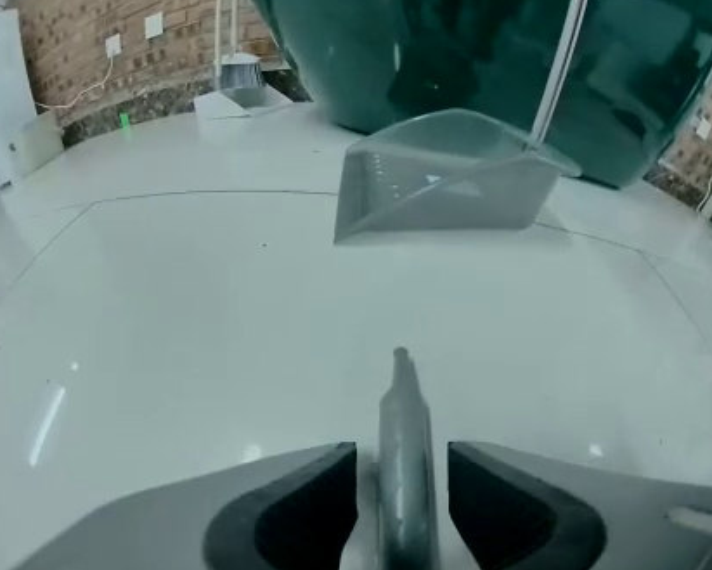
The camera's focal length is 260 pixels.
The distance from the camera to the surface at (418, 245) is 0.220 meters.
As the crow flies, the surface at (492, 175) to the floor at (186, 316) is 0.269 meters.
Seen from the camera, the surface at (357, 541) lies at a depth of 0.093 meters.
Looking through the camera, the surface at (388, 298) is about 0.177 meters away.
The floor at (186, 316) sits 0.169 meters from the camera.
